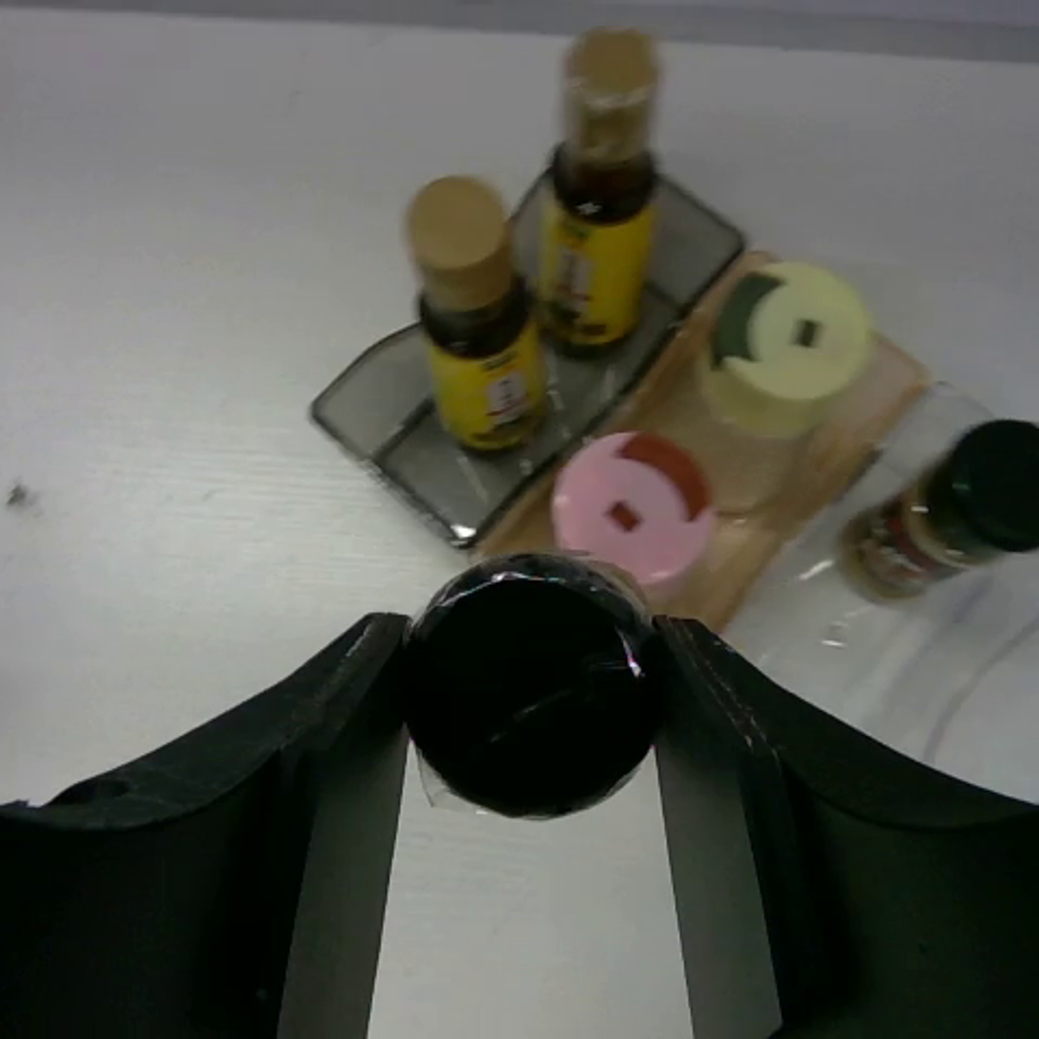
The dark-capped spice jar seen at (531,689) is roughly 3.9 cm across.
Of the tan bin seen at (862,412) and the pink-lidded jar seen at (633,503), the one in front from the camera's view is the pink-lidded jar.
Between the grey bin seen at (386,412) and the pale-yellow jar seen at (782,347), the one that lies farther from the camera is the grey bin.
